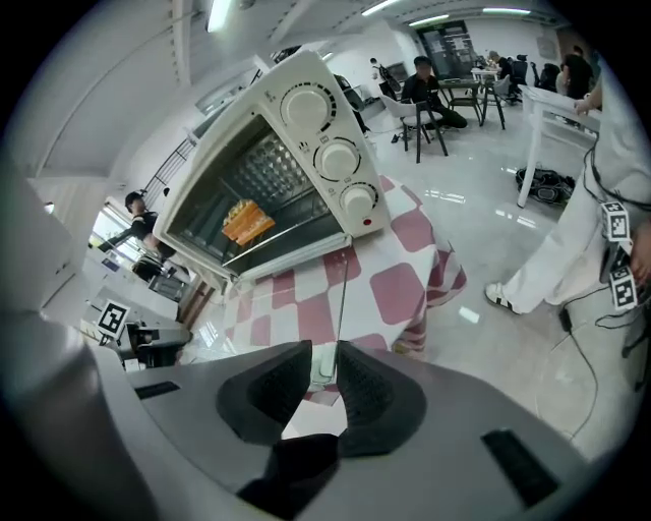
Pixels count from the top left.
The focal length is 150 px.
[request] What's the depth of the spot at (316,278) in this frame? Reply in plain English.
[reply] The estimated depth of the spot at (316,278) from the camera is 29.0cm.
[request] what is distance between the spot at (398,134) and the spot at (458,222)
Reply in plain English.
[reply] The distance of the spot at (398,134) from the spot at (458,222) is about 205.4cm.
[request] I want to know how far the spot at (458,222) is from the camera. Reply in plain English.
[reply] The camera is separated from the spot at (458,222) by 90.6cm.
[request] Which one is less deep in the scene, the spot at (280,338) or the spot at (431,152)? Reply in plain English.
[reply] Looking at the spot at (280,338) and the spot at (431,152), the camera sits closer to the spot at (280,338).
[request] Is the spot at (402,244) less than 50cm from the camera?
[reply] Yes
[request] Checking: how far is the spot at (398,134) from my camera right now? Reply in plain English.
[reply] From where the picture was taken, the spot at (398,134) is about 190.1cm away.
[request] In this picture, how far from the camera is the spot at (456,227)? Reply in plain English.
[reply] The estimated depth of the spot at (456,227) from the camera is 89.9cm.
